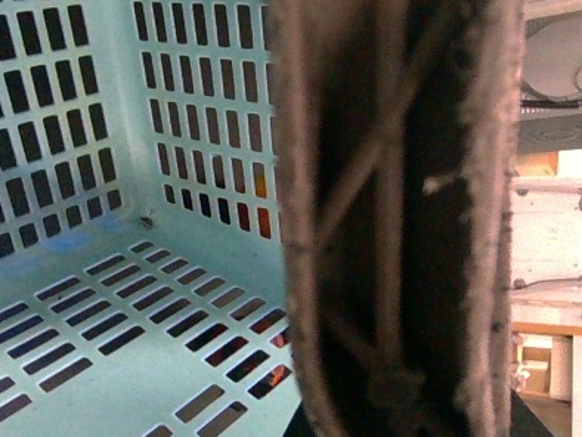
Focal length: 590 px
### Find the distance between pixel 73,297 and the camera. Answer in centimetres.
33.7 cm

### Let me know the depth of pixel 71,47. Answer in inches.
12.6 in

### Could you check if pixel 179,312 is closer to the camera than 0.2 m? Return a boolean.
false

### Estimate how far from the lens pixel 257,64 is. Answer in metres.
0.297 m

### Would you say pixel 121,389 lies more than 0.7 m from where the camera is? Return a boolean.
false

